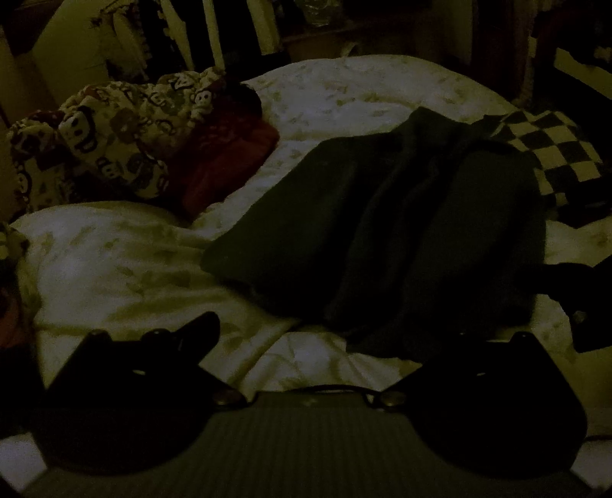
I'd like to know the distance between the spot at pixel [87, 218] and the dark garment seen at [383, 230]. Approximately 36 cm.
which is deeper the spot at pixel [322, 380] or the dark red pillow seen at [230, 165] Probably the dark red pillow seen at [230, 165].
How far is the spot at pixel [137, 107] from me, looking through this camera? Approximately 46 cm.
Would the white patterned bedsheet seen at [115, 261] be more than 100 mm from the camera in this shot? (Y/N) Y
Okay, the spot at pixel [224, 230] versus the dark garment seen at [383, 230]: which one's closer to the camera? That's the dark garment seen at [383, 230].
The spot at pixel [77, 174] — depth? 35 cm.
